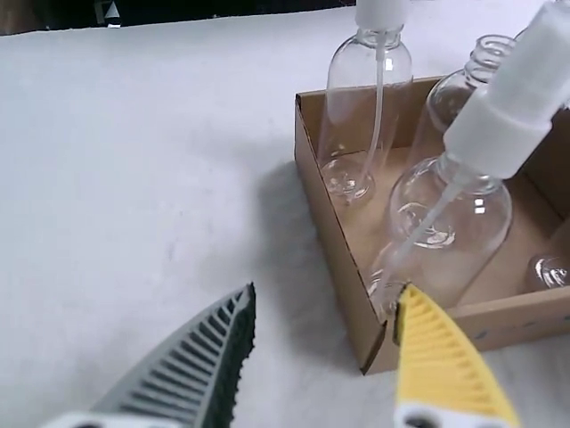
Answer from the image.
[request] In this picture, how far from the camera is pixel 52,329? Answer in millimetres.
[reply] That's 217 millimetres.
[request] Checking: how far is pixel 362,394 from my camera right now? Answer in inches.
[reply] It's roughly 7.8 inches from the lens.
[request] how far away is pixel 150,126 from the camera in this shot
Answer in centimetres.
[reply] Around 32.3 centimetres.
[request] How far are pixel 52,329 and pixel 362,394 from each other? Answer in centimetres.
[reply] Straight line: 16.7 centimetres.
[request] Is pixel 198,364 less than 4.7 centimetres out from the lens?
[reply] No
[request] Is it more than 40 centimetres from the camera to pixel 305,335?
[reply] No
